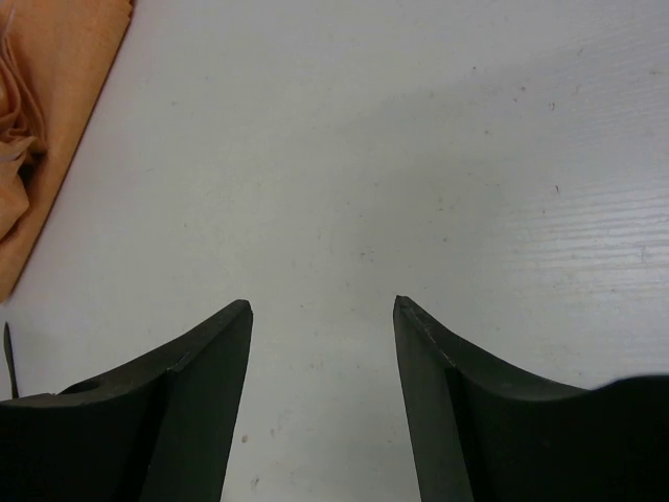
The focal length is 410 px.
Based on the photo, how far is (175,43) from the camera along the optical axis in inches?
14.87

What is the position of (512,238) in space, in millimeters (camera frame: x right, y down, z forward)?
(88, -8, 205)

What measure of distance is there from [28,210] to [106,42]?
0.201 m

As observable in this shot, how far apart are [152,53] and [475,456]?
44.7 cm

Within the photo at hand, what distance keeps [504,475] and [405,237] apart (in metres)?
0.176

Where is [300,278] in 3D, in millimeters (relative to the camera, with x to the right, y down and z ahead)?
(-23, 16, 262)

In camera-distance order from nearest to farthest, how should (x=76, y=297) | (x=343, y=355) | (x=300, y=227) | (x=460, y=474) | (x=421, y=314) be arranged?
(x=460, y=474), (x=421, y=314), (x=343, y=355), (x=300, y=227), (x=76, y=297)

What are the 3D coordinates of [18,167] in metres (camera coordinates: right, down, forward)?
(-0.332, -0.090, 0.426)

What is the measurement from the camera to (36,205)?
450 mm

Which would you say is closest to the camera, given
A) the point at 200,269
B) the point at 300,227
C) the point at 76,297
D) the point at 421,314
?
the point at 421,314

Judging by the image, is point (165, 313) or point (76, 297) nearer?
point (165, 313)

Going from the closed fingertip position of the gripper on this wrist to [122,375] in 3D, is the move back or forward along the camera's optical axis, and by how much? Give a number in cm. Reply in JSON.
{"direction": "back", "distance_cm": 6.8}

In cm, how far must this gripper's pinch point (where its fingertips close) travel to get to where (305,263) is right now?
11.5

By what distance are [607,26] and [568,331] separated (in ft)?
0.495

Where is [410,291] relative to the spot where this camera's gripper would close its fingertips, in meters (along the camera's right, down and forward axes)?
(0.045, 0.001, 0.075)

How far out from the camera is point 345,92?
0.880 ft

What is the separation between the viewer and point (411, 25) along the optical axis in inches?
9.86

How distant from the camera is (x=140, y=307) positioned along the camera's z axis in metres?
0.348

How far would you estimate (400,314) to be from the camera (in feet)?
0.448

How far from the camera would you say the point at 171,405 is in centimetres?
7.9

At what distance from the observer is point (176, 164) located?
0.349 m

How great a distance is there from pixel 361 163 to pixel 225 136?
13.0 centimetres

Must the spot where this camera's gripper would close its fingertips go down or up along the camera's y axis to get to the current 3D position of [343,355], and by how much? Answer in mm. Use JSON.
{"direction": "down", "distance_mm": 40}

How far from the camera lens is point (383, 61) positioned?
257 millimetres

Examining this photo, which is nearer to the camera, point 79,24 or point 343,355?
point 343,355

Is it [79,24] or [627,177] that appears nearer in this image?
[627,177]

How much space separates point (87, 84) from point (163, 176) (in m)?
0.171
